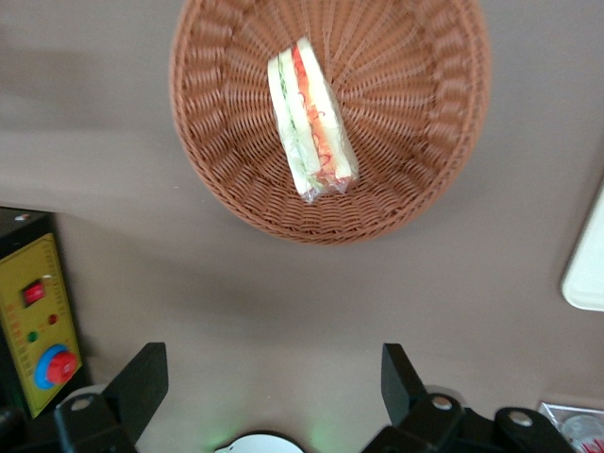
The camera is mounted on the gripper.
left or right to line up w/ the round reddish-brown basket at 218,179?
left
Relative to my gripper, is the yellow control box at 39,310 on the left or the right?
left
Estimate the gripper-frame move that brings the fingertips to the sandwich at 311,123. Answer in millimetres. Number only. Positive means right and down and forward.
(19, -118, 170)
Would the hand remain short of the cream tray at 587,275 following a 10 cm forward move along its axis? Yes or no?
yes
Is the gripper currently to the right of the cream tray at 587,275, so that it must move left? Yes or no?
no
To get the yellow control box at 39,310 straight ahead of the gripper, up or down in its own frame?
down
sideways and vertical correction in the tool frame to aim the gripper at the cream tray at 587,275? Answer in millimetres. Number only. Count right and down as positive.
(356, 46)
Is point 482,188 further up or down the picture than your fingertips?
up
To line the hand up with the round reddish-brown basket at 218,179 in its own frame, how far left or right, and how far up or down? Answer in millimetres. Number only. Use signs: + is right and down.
(-79, -68)
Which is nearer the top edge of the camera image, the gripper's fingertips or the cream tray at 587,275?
the cream tray at 587,275
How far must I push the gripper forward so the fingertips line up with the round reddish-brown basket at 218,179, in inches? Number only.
9.6
